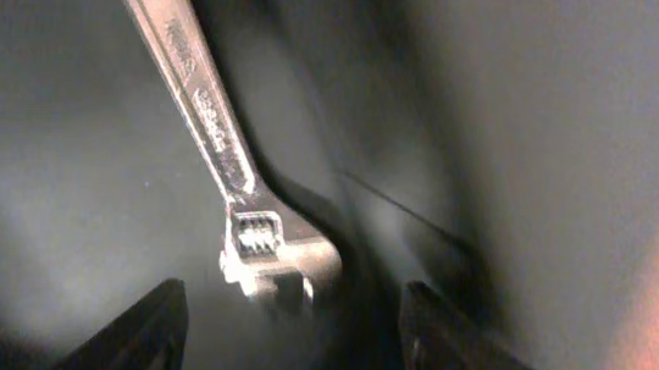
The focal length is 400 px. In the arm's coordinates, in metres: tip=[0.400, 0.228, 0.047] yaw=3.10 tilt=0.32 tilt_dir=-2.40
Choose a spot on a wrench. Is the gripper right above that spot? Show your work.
Wrench: at (276, 247)
Where the gripper would land: (260, 223)
Error right in the image ≈ 0.005 m
Error up in the image ≈ -0.010 m
Image right, in the arm's axes = (cos(yaw), sin(yaw)) = (cos(3.10), sin(3.10)) = (-0.999, 0.042)
Image up, in the arm's axes = (-sin(yaw), cos(yaw)) = (-0.042, -0.999)
Move = error right * image right + error up * image up = 0.005 * (-0.999, 0.042) + (-0.010) * (-0.042, -0.999) = (-0.005, 0.010) m
Target = tip + move = (0.400, 0.228) + (-0.005, 0.010) = (0.395, 0.238) m
Distance to move = sqrt((-0.005)^2 + 0.010^2) = 0.011 m
Lined up (within 0.02 m)? 0.011 < 0.02, so yes
